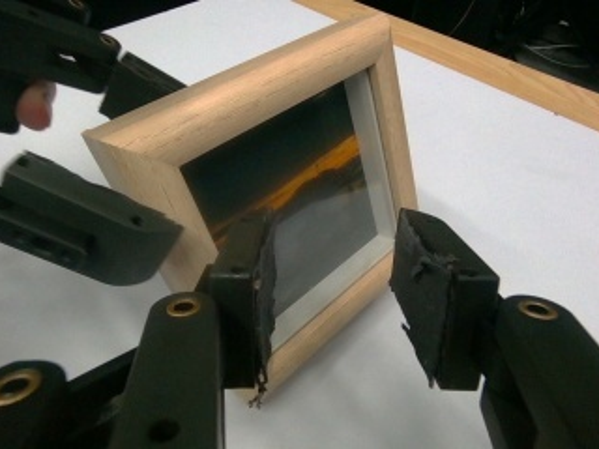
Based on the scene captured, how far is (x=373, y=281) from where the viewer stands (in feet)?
0.615

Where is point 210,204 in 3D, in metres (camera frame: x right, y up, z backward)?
(-0.029, 0.006, -0.131)

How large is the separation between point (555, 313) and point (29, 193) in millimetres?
108

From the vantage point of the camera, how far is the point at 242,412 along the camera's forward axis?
17.5cm

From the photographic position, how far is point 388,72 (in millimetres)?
161

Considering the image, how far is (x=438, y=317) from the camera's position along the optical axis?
7.7 centimetres

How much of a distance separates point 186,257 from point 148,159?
0.033 meters

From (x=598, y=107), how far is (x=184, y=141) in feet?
1.294

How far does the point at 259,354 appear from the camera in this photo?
76 mm

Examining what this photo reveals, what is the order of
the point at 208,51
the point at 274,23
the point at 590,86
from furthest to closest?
the point at 590,86
the point at 274,23
the point at 208,51

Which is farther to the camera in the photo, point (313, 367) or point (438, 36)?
point (438, 36)

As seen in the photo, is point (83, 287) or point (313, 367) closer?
point (313, 367)

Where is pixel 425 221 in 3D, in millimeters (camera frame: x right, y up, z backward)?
(29, 1, -94)

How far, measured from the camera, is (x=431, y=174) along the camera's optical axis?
275 mm

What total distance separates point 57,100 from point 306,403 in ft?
1.061

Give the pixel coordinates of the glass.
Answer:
(321, 216)

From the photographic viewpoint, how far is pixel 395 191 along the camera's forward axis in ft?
0.608

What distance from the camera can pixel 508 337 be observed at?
2.51 inches
